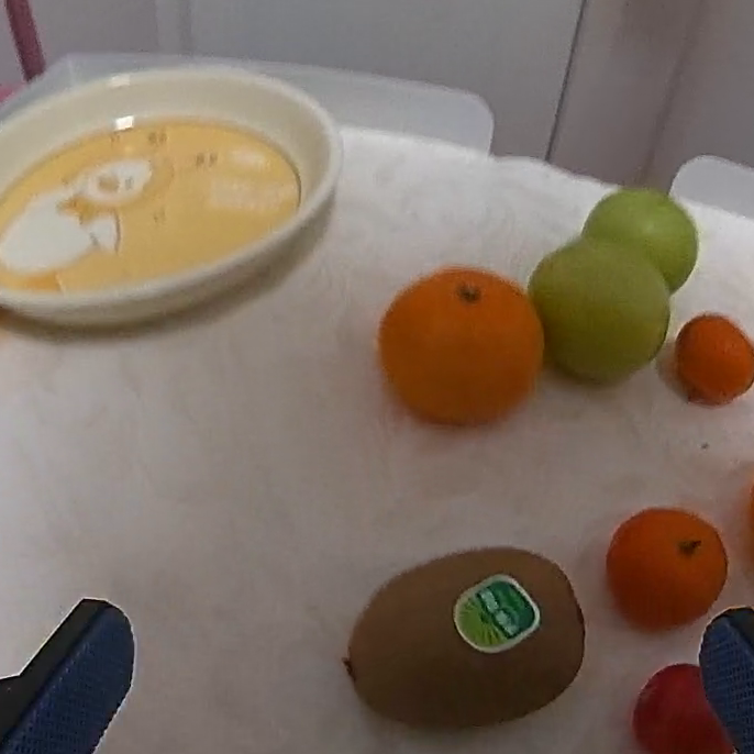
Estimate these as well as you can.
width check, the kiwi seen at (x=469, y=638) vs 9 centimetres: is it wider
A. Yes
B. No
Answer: B.
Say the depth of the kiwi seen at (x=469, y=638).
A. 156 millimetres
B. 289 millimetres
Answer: A.
